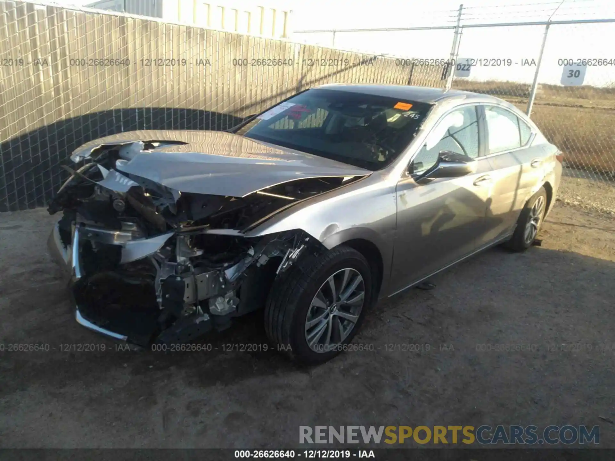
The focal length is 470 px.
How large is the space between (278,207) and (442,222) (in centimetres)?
145

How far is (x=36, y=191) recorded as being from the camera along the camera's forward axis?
5.41m

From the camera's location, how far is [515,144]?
15.3 feet

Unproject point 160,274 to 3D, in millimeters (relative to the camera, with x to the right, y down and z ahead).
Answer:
(-833, 251, 2633)

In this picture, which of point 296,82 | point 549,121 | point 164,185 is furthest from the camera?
point 549,121

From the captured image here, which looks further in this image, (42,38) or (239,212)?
(42,38)

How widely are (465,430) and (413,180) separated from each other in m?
1.68

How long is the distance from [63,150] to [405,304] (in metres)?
4.31

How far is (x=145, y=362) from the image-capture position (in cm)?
304

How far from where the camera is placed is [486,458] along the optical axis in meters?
2.55

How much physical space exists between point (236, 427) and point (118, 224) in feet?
4.67

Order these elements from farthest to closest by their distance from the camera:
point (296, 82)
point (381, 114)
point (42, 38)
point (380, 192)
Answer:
1. point (296, 82)
2. point (42, 38)
3. point (381, 114)
4. point (380, 192)

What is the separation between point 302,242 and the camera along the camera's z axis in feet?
9.53

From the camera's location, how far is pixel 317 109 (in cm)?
411

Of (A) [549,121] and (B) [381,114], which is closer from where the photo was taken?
(B) [381,114]

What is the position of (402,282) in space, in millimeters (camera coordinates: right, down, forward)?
(735, 401, 3588)

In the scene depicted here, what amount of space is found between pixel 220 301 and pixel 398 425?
127 cm

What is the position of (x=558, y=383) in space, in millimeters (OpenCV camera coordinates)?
(1719, 1044, 3184)

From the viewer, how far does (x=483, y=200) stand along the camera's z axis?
4.08 meters

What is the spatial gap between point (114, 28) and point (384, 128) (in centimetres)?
382

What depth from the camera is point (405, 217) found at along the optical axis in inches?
130

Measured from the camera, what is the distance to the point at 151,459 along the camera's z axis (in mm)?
2334
